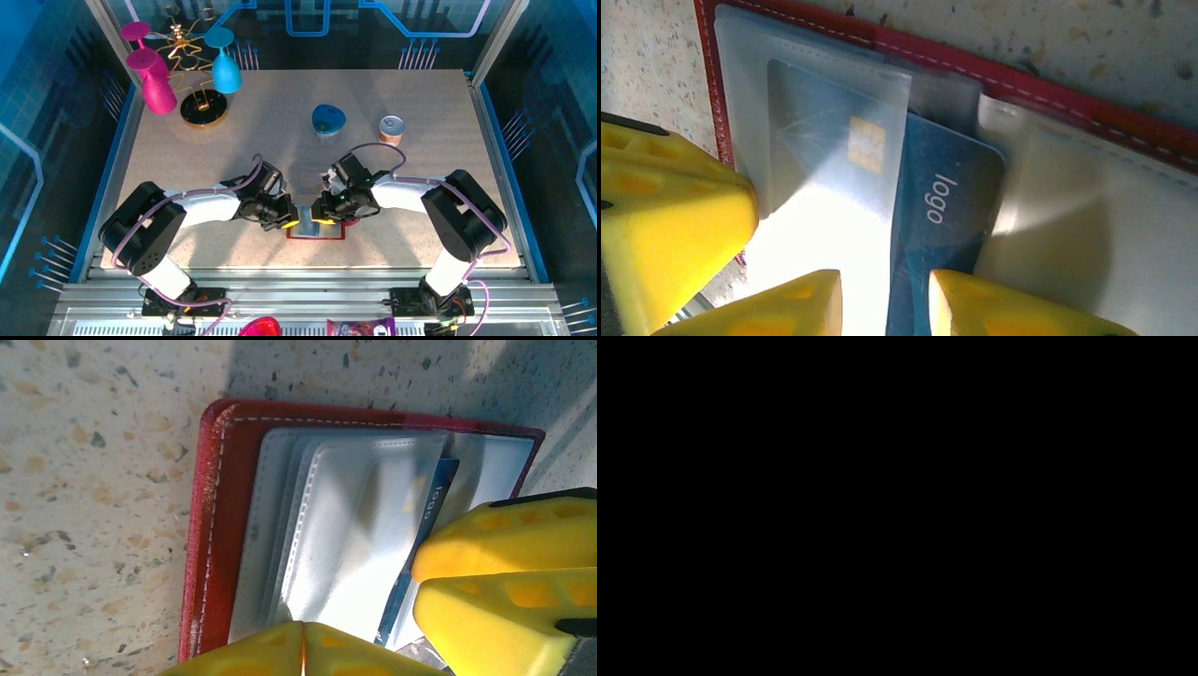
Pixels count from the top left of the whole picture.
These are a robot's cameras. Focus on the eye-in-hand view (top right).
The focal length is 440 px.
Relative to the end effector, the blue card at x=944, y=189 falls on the right.
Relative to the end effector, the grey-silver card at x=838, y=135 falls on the left.
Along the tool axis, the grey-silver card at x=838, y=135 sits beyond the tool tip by 1.4 cm.
